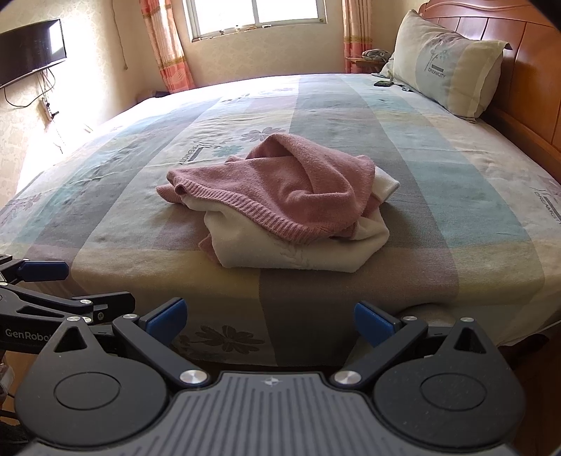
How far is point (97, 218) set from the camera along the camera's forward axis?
0.445 meters

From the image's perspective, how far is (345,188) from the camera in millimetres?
250

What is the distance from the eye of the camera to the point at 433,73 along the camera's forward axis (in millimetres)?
673

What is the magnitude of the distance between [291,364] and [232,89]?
1.250 m

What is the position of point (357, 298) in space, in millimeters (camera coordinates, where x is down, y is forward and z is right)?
(61, 274, 94)

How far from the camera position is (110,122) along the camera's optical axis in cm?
124.2

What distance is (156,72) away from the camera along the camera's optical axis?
2175mm

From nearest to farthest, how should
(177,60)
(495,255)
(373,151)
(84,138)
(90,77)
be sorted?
(495,255)
(373,151)
(84,138)
(90,77)
(177,60)

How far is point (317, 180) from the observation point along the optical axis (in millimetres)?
261

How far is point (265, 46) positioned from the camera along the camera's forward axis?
2.020m

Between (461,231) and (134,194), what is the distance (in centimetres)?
58.3

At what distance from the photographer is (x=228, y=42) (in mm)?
2019

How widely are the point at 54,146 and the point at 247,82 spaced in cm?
149.2

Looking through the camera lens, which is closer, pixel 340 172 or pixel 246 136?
pixel 340 172

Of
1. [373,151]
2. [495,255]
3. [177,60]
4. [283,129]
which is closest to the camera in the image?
[495,255]

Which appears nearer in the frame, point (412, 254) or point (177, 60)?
point (412, 254)

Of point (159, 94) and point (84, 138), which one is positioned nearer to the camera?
point (84, 138)

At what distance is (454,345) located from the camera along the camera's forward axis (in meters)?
0.060

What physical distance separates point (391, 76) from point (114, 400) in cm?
155.3

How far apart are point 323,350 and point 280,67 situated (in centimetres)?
256.6

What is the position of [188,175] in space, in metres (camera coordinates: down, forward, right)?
(-0.089, 0.332, -0.112)

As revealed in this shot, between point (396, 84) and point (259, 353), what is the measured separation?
53.46 inches

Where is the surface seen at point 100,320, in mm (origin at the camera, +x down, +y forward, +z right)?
(48, 131, -104)
